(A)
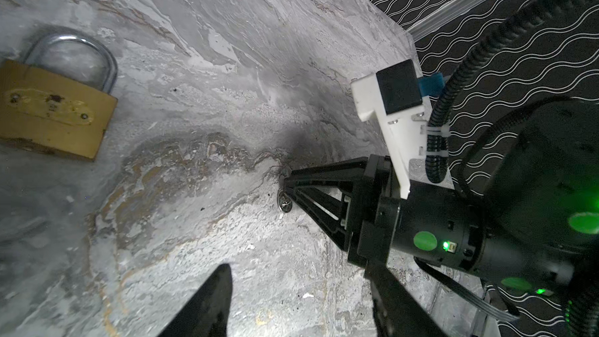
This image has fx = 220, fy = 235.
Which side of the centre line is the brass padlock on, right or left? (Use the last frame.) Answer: Left
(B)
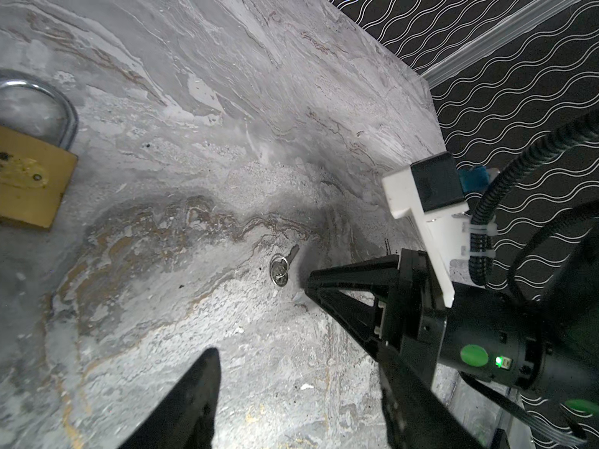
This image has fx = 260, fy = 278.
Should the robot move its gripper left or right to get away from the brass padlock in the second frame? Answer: Right
